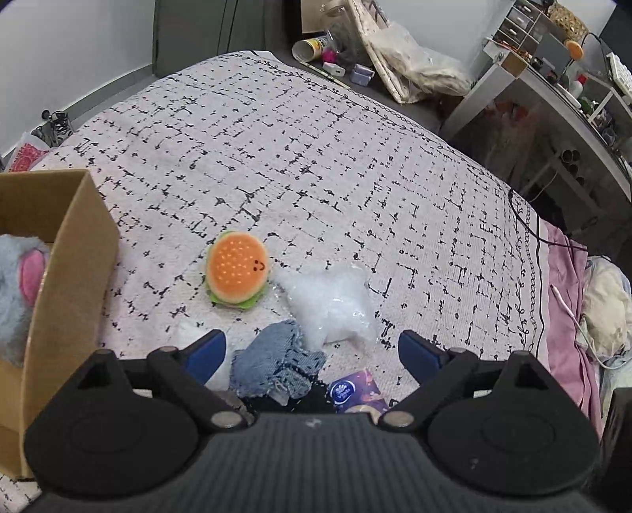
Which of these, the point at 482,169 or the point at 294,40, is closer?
the point at 482,169

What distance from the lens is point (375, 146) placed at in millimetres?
394

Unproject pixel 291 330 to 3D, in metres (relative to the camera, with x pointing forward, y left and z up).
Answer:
(0.196, 0.014, -0.046)

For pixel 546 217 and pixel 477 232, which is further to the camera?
pixel 546 217

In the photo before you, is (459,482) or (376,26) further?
(376,26)

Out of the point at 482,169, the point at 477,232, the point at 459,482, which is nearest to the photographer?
the point at 459,482

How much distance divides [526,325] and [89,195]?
46.1 centimetres

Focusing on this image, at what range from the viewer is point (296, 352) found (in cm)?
18.2

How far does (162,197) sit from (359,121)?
1.046 ft

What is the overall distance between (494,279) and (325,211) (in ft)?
0.729

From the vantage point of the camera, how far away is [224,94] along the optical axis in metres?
0.376

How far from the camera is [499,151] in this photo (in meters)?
0.688

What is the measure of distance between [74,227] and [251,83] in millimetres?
395

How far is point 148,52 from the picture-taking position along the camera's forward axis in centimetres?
104.5

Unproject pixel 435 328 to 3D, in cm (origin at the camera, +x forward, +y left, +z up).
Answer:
(25.4, -11.5, -6.2)

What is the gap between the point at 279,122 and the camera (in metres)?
0.371

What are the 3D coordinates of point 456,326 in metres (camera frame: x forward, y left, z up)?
(0.263, -0.143, -0.064)

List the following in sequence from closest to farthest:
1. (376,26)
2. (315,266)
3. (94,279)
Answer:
(94,279), (315,266), (376,26)

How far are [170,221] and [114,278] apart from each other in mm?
75

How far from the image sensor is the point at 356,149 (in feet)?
1.246

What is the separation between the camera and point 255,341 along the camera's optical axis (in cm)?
19.1

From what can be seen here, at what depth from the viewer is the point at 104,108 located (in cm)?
96.0

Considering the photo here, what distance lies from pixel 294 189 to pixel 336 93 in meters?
0.262
